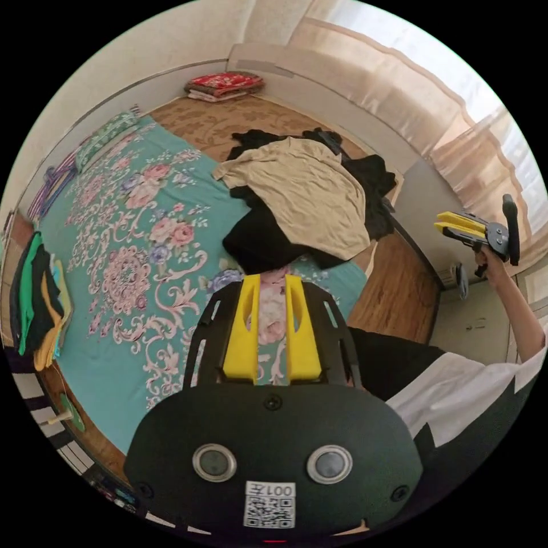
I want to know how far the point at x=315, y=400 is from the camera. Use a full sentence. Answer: From where the picture was taken, the point at x=315, y=400 is about 0.046 m away.
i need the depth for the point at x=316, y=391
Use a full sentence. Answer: The range from the camera to the point at x=316, y=391 is 0.049 m.
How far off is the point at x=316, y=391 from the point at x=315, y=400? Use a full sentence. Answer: The segment joining the point at x=315, y=400 and the point at x=316, y=391 has a length of 0.003 m.
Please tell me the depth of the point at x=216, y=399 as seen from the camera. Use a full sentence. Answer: The camera is separated from the point at x=216, y=399 by 0.045 m.
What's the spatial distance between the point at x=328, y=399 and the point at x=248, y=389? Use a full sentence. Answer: The distance of the point at x=328, y=399 from the point at x=248, y=389 is about 0.029 m.
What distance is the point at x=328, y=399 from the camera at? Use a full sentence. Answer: The point at x=328, y=399 lies at roughly 0.046 m from the camera.
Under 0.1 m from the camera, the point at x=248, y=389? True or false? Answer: true
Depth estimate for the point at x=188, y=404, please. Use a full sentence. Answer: As far as I can tell, the point at x=188, y=404 is 0.043 m from the camera.
